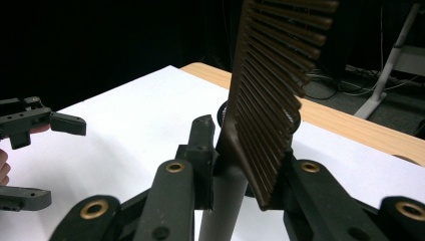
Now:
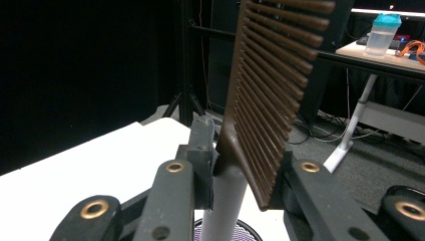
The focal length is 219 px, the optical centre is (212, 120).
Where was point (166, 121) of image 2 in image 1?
[196, 66]
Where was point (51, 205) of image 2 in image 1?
[113, 121]
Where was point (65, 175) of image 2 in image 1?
[119, 103]
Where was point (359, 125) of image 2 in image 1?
[394, 74]
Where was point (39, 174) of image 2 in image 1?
[98, 103]
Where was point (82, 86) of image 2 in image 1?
[115, 52]
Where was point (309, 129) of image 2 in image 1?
[337, 83]
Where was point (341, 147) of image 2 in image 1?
[373, 98]
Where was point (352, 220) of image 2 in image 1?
on the gripper
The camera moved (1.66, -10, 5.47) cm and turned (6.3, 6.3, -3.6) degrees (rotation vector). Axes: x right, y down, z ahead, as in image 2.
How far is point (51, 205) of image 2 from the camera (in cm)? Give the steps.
Same point in image 1: (113, 121)
Lens distortion: small
Corrected for the turn = (113, 121) rotated by (-6.3, -6.3, 3.6) degrees = (81, 139)
Parallax in y = 139 - 205 = -66 px
Pixels from centre = 139 - 120 = 19 px
Depth = (focal length · move down - pixels from centre · move ahead) / parallax = (219 · (-10) - 19 · 5.47) / (-66) = (-2190 - 103.93) / (-66) = -2293.93 / (-66) = 34.8 cm
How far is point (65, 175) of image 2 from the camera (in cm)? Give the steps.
Same point in image 1: (119, 103)
Lens distortion: small
Corrected for the turn = (119, 103) rotated by (-6.3, -6.3, 3.6) degrees = (90, 120)
Parallax in y = 120 - 175 = -55 px
Pixels from centre = 120 - 120 = 0 px
Depth = (focal length · move down - pixels from centre · move ahead) / parallax = (219 · (-10) - 0 · 5.47) / (-55) = (-2190 - 0) / (-55) = -2190 / (-55) = 39.8 cm
